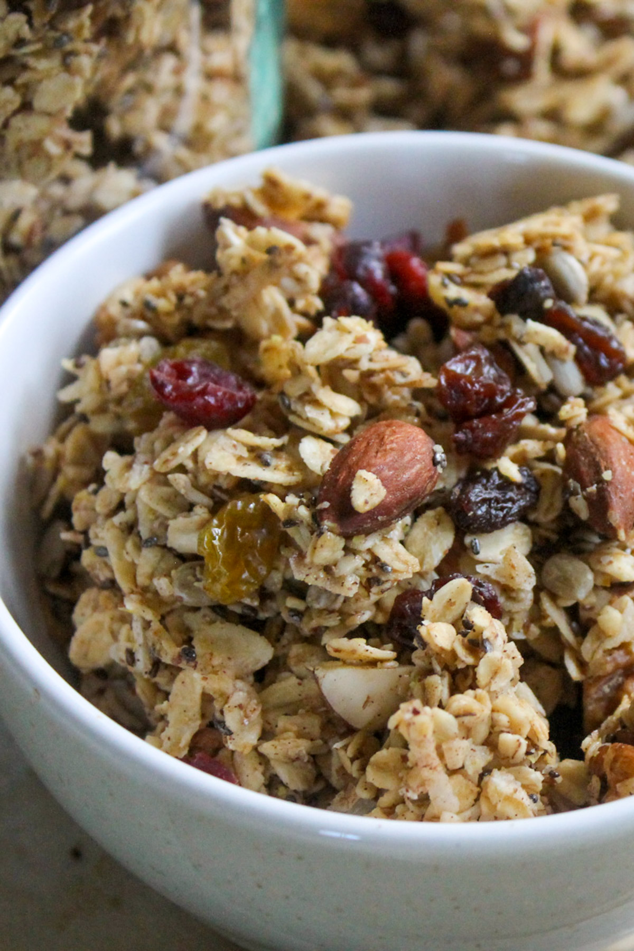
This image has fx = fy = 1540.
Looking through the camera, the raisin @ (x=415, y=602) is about 9.1 inches away.
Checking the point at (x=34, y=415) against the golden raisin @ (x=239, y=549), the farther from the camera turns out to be the point at (x=34, y=415).
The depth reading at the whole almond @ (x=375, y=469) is 8.9 inches.
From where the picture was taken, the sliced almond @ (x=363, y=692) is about 8.8 inches away.
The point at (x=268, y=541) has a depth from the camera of 9.2 inches.
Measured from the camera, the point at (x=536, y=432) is 9.8 inches away.
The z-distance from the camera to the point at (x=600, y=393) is 10.1 inches.
